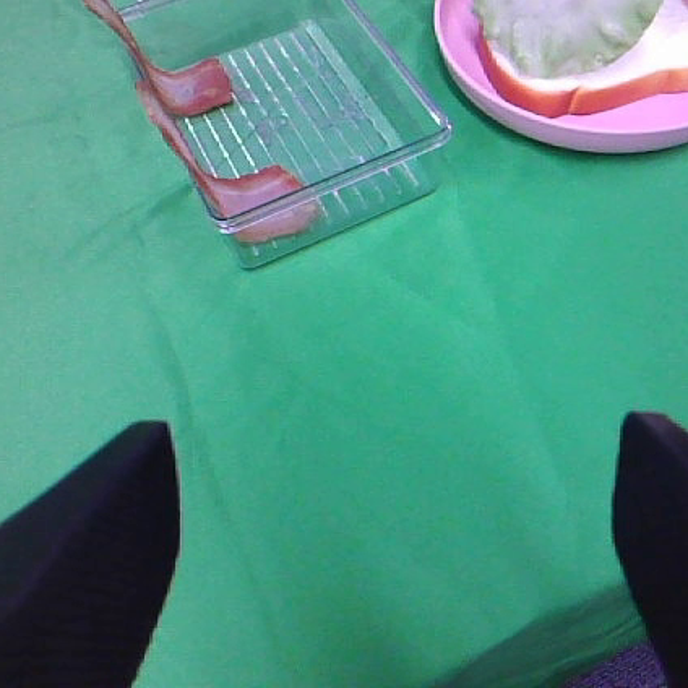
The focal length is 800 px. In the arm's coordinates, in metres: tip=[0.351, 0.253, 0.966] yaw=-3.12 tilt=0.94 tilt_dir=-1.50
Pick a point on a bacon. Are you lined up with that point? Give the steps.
Bacon: pixel (189, 91)
Where the gripper would land if lowered vertically: (414, 670)
Offset right in the image ≈ -0.137 m
Offset up in the image ≈ 0.325 m
Image right, in the arm's axes = (cos(yaw), sin(yaw)) = (cos(-3.12), sin(-3.12)) = (-1.000, -0.022)
Image up, in the arm's axes = (-sin(yaw), cos(yaw)) = (0.022, -1.000)
Move = offset right × image right + offset up × image up = -0.137 × (-1.000, -0.022) + 0.325 × (0.022, -1.000) = (0.144, -0.322) m
Goal = tip + move = (0.351, 0.253) + (0.144, -0.322) = (0.495, -0.069) m
Distance to move = √(0.144² + (-0.322)²) = 0.353 m
Lined up (within 0.02 m)? 0.353 ≥ 0.02, so no
